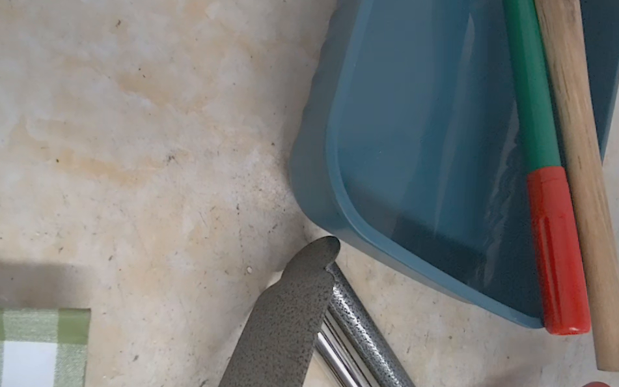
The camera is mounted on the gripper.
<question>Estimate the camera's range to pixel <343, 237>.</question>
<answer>about 28.1cm</answer>
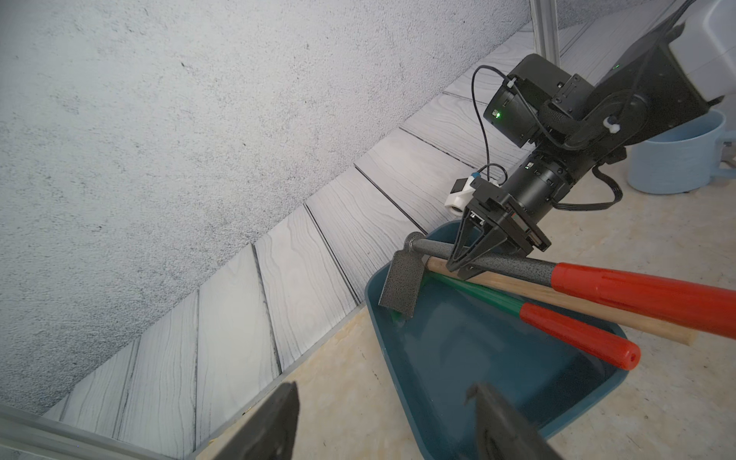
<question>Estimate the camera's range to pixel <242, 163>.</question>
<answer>about 46.1cm</answer>
